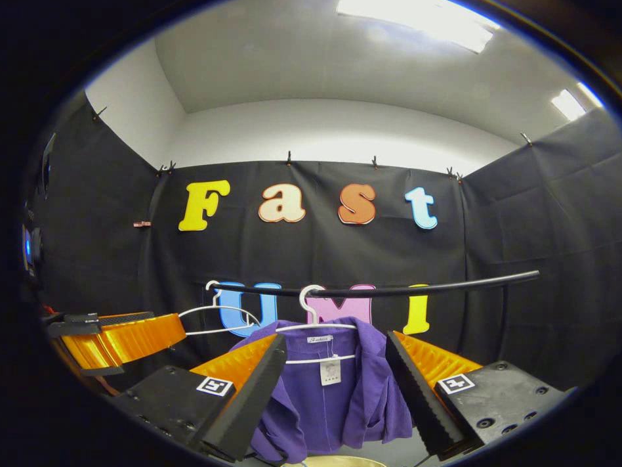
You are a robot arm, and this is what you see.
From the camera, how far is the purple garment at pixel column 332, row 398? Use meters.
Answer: 0.342
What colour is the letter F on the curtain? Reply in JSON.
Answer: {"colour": "yellow"}
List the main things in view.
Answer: Hangers, a garment, a rail, letters, dark curtains, gripper jaws
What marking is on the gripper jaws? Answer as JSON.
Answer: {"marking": "black and white square tags"}
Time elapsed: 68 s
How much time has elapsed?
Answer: 68 seconds
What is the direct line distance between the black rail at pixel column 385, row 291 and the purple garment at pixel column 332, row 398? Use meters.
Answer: 0.332
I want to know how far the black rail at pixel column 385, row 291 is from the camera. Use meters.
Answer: 0.324
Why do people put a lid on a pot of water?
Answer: A lid traps heat so the water boils faster.
